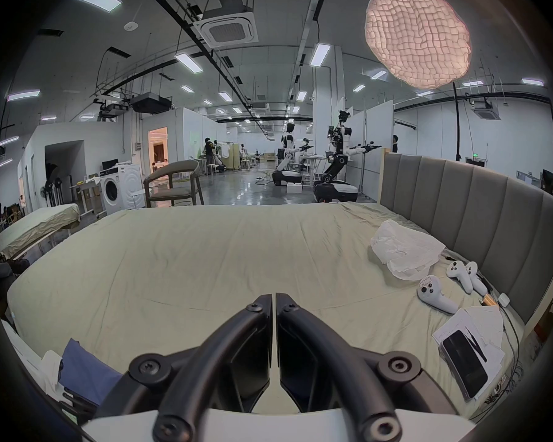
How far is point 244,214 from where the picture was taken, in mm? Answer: 884
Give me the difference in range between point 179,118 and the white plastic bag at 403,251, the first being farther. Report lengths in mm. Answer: 5214
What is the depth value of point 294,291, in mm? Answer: 388
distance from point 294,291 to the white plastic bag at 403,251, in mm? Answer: 335
